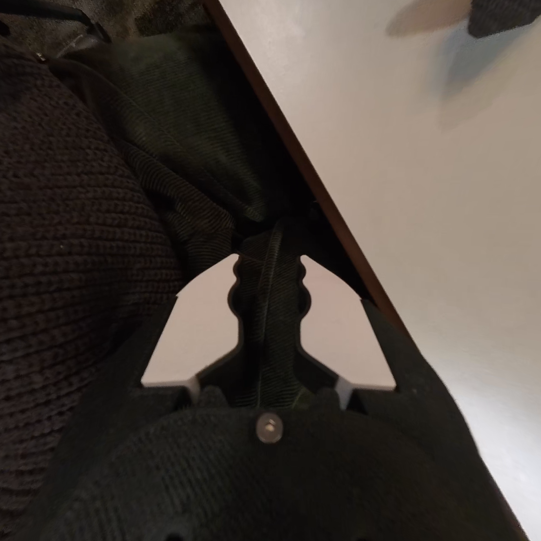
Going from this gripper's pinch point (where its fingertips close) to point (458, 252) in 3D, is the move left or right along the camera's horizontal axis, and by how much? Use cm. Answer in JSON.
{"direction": "right", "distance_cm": 7.6}

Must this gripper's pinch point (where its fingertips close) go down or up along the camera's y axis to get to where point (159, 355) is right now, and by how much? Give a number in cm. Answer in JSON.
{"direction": "down", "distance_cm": 3.3}

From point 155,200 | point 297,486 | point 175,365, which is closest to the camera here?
point 297,486

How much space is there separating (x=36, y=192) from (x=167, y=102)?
0.12 meters

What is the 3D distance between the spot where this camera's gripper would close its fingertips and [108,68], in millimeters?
180

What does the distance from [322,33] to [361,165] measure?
55mm

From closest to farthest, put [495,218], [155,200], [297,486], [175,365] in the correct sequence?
[297,486] → [175,365] → [495,218] → [155,200]

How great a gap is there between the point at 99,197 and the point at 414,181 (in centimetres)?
13.3

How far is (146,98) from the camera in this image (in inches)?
6.26

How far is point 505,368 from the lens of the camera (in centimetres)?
9.2

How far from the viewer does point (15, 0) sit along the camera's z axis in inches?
27.59

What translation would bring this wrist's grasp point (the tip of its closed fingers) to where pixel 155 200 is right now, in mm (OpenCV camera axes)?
(-77, -40, 7)

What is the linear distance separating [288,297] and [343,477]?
11.8 centimetres

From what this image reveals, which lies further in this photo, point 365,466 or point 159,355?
point 159,355

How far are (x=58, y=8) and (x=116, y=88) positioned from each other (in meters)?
1.09

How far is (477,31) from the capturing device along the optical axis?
0.269 feet

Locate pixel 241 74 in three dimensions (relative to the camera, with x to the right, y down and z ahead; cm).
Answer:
(-2.2, -14.9, 17.3)

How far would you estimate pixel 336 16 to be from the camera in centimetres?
9.0

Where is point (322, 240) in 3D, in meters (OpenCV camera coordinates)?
(0.036, -0.021, 0.159)

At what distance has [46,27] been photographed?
84.7 centimetres

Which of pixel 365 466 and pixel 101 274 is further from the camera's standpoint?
pixel 101 274

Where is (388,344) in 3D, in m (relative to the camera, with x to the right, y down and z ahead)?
(0.039, 0.024, 0.075)

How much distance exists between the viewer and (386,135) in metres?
0.09

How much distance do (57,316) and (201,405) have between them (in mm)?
59

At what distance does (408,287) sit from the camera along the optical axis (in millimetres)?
95

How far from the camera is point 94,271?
0.285 feet
